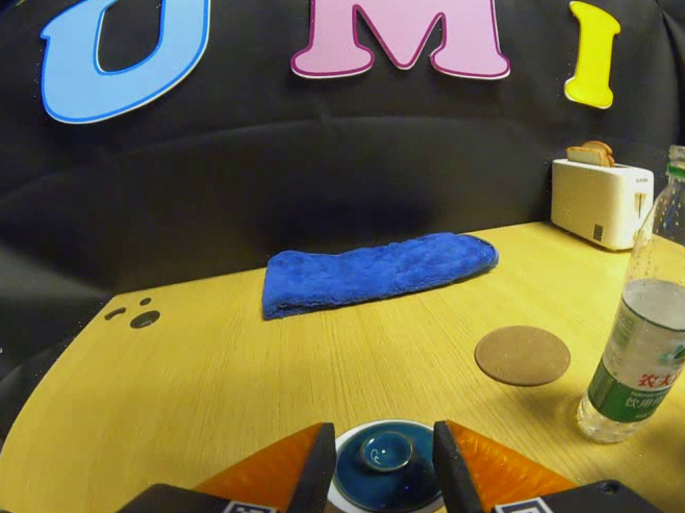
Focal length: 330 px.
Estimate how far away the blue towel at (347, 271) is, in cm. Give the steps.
True span ≈ 34.0 cm
Endpoints: (264, 287), (490, 245)
Span in the image = sqrt((490 - 264)^2 + (287 - 245)^2) = 230 px
Distance = focal length * true span / span in the image = 330 * 34.0 / 230 = 48.8 cm
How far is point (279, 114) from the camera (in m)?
0.409
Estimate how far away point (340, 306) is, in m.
0.429
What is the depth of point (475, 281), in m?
0.449
